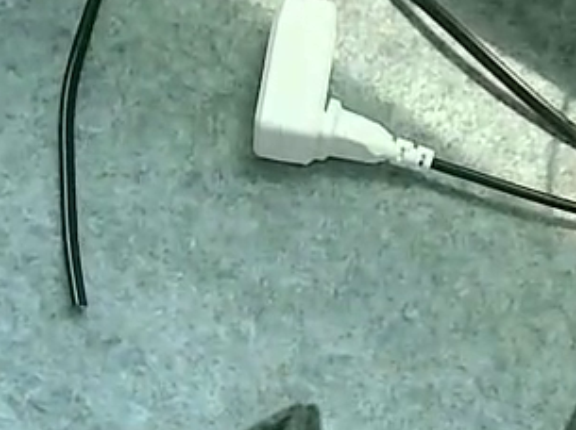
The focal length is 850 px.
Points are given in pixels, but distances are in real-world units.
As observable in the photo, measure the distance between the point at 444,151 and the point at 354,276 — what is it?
0.178ft

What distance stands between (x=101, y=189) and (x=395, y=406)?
0.119 m

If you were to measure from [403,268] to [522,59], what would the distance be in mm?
89

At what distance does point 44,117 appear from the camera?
11.70 inches

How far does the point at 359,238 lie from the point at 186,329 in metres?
0.064

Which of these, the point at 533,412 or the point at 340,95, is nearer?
the point at 533,412

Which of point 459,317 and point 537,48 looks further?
point 537,48

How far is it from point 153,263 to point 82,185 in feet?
0.116

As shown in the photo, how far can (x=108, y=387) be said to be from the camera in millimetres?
271

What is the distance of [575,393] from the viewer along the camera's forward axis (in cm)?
26.7

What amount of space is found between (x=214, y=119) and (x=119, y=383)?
9.3 centimetres

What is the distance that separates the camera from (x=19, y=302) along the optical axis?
27.9 cm

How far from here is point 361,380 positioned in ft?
0.883

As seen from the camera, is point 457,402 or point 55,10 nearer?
point 457,402

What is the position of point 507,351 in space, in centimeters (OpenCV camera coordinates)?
(7.1, 4.5, 27.1)

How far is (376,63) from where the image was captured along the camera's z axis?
30.1 cm

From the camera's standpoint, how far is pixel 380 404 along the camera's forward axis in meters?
0.267

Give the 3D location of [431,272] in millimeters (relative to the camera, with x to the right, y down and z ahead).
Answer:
(47, 19, 279)

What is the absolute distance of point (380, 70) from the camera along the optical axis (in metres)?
0.301

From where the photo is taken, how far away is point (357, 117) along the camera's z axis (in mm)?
273

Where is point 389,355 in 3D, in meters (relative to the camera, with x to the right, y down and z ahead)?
(0.033, 0.045, 0.271)
